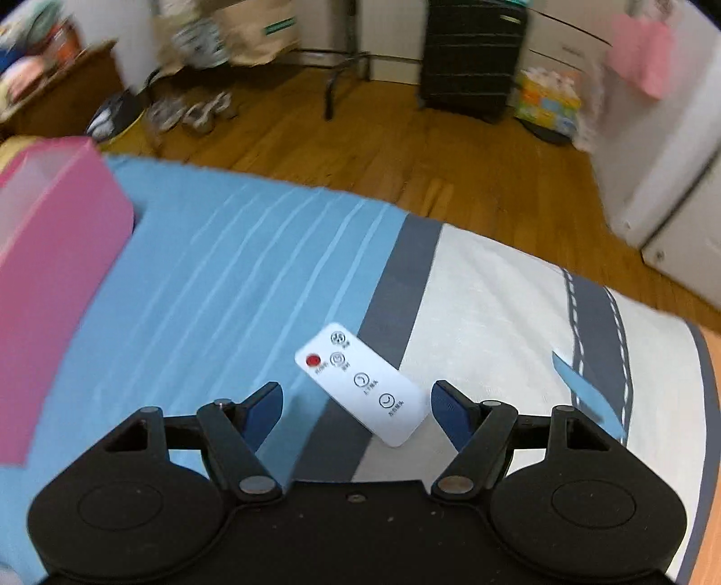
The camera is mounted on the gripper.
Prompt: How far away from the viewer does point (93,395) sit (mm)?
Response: 193

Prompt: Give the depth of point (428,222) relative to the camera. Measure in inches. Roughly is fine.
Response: 11

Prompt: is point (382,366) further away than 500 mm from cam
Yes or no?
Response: no

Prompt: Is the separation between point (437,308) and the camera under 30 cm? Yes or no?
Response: yes

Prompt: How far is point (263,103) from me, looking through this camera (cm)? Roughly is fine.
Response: 115

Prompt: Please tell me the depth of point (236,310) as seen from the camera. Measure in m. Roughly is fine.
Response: 0.23

